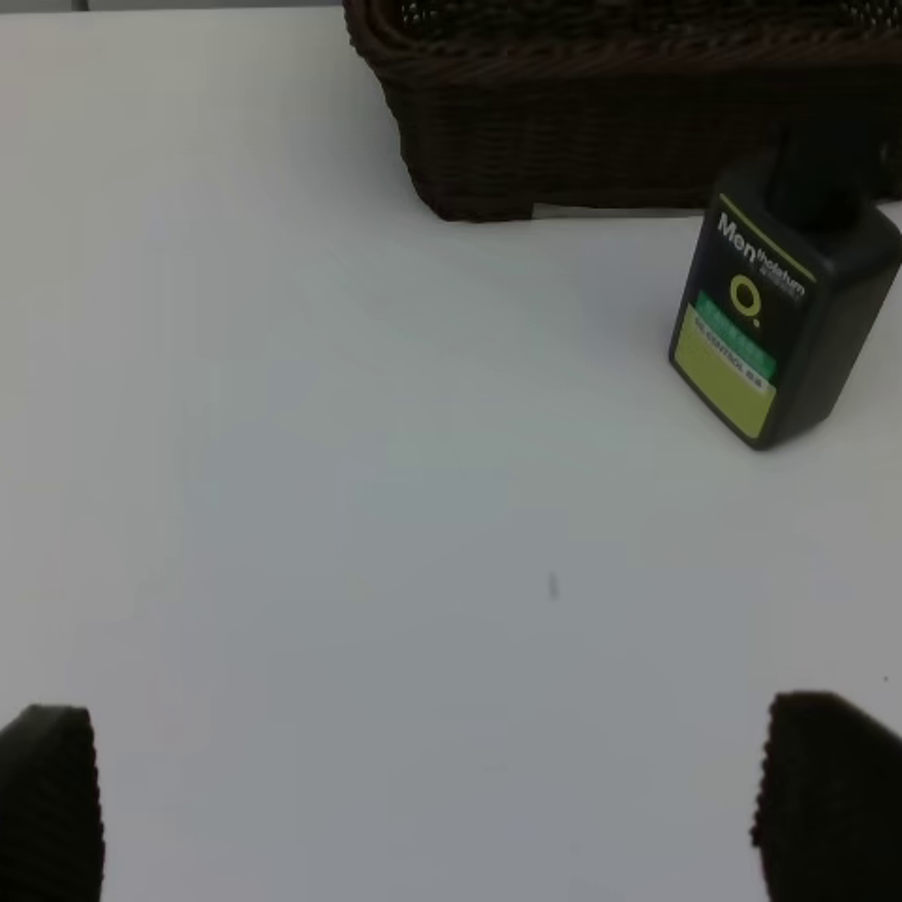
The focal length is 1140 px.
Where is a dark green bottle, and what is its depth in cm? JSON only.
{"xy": [780, 301], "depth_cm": 38.2}
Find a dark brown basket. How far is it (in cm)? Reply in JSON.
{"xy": [671, 115], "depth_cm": 46.7}
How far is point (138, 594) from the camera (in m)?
0.40
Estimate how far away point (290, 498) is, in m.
0.43
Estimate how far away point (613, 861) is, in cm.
34.1
